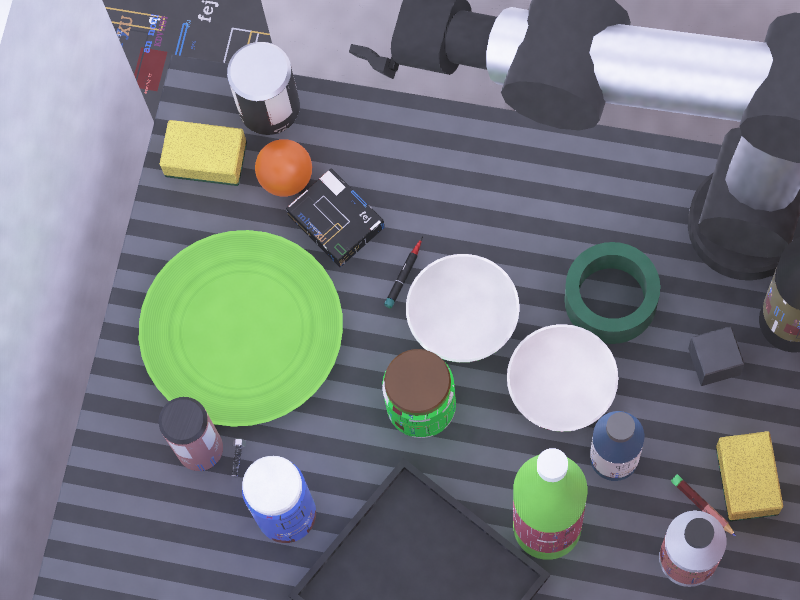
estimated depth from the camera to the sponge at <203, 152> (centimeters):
239
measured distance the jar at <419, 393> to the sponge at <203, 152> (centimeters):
41
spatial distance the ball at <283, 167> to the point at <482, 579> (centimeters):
52
